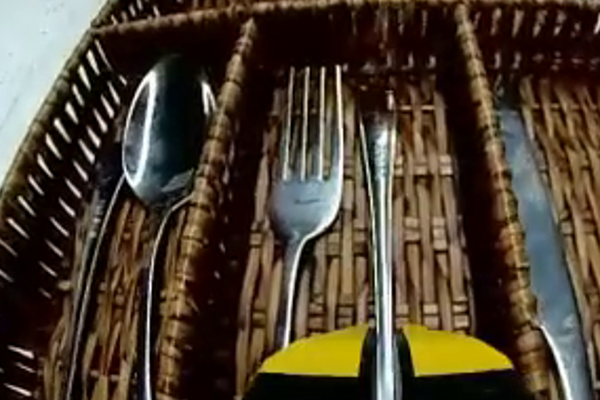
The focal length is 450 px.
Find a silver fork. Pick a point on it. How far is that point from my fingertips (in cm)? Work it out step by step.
Where the fingertips would meet: pixel (358, 313), depth ≈ 12.4 cm
Silver fork: pixel (306, 196), depth ≈ 15.8 cm
Forward = object depth - fingertip depth = 15.8 - 12.4 = 3.4 cm
Right of the fingertips ≈ -1.9 cm
Down from the fingertips ≈ -3.1 cm
Straight-line distance = √(forward² + right² + down²) = √(3.4² + (-1.9)² + (-3.1)²) = 5.0 cm
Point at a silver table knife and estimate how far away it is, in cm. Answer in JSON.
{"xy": [558, 308], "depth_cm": 12.7}
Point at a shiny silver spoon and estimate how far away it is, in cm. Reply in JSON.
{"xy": [169, 116], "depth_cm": 16.1}
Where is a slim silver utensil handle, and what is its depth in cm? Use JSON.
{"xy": [146, 382], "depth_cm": 11.7}
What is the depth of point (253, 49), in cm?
16.4
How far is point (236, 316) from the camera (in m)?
0.13
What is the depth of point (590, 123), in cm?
17.6
